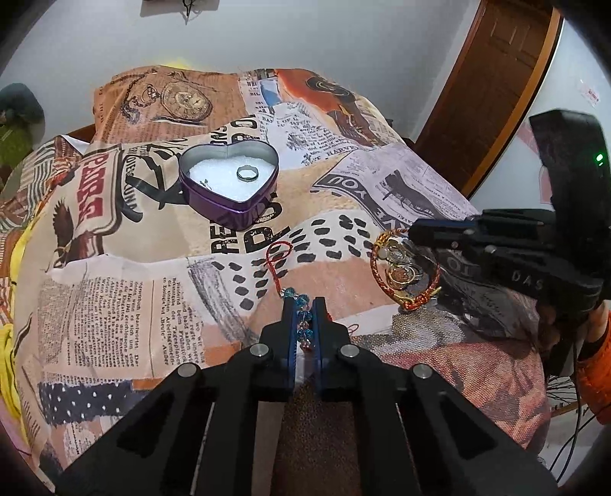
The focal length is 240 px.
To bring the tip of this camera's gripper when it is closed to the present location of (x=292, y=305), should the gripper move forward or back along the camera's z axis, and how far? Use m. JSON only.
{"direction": "back", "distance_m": 0.020}

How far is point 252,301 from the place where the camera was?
0.155 meters

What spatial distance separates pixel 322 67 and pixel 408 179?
1.362 meters

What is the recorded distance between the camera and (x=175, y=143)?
0.975ft

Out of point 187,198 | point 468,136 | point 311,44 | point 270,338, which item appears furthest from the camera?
point 468,136

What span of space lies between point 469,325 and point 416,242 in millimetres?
72

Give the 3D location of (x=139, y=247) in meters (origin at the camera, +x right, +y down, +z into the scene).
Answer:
(-0.137, 0.002, 0.159)

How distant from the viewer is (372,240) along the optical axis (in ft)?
0.584

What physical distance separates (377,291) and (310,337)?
0.195 feet

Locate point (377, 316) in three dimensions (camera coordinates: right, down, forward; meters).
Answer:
(0.042, 0.042, 0.130)

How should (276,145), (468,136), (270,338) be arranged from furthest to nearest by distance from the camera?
(468,136) > (276,145) > (270,338)

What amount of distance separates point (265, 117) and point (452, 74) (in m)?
2.080

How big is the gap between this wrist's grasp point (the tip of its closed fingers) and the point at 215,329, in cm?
6.0

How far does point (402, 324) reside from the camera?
0.128 meters

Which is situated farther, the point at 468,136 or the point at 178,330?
the point at 468,136

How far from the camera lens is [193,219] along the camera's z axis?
0.196 meters

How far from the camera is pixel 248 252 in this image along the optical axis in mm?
188

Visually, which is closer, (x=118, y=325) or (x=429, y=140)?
(x=118, y=325)

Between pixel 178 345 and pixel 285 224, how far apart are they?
0.412 ft

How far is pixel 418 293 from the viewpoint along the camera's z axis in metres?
0.147

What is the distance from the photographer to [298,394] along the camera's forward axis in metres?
0.090

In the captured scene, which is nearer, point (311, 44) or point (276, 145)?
point (276, 145)

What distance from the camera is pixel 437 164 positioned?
1.766 meters

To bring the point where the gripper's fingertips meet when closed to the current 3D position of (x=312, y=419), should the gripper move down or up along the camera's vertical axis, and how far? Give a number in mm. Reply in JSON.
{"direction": "down", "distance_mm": 40}

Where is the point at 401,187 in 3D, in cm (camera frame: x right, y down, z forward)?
(12.1, -7.4, 27.2)

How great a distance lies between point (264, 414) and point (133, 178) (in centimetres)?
24.1

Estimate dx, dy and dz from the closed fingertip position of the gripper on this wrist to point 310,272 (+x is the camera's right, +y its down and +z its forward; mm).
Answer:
(3, -18, 14)
